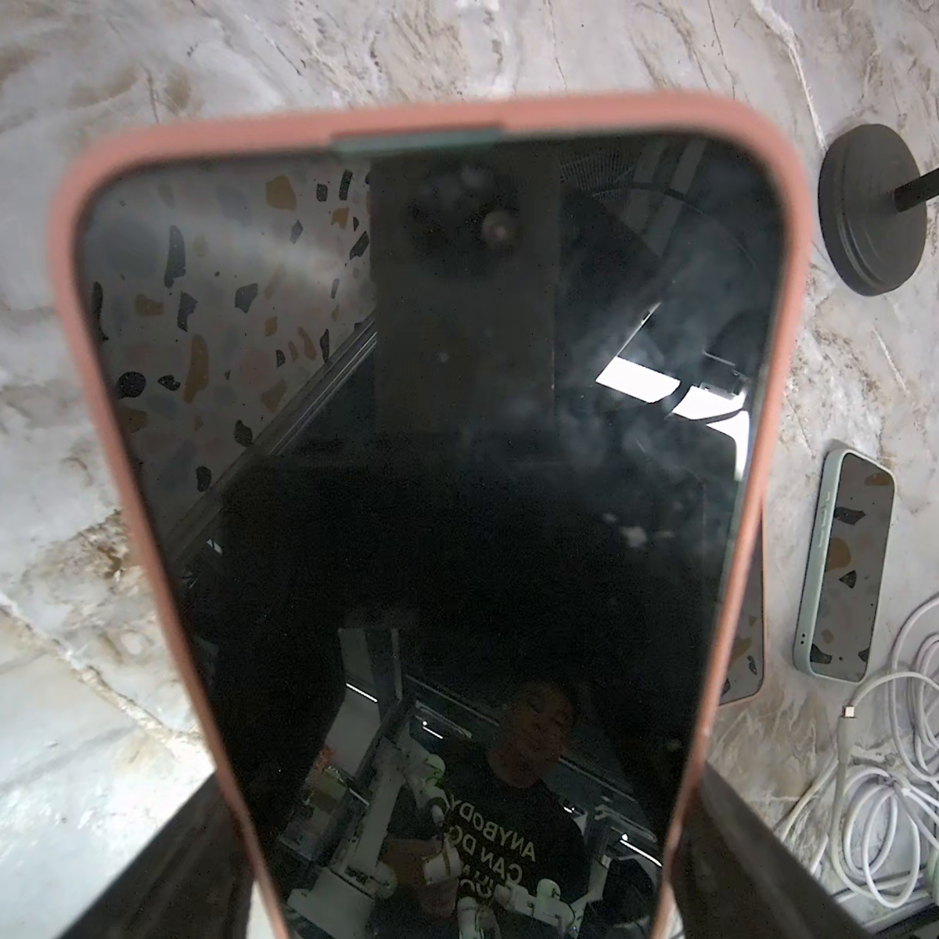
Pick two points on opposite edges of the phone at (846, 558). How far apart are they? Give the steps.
True span ≈ 14.8 cm
Opposite edges: (828, 677), (862, 455)
Apparent span = sqrt((862 - 828)^2 + (677 - 455)^2) = 225 px
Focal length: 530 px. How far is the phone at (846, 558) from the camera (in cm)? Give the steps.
Distance from the camera = focal length * true span / apparent span = 530 * 14.8 / 225 = 34.9 cm
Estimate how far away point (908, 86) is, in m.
0.42
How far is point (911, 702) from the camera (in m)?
0.42
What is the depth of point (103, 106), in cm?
18.9
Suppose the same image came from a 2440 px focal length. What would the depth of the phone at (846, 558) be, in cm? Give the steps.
Distance from the camera = focal length * true span / apparent span = 2440 * 14.8 / 225 = 160.5 cm
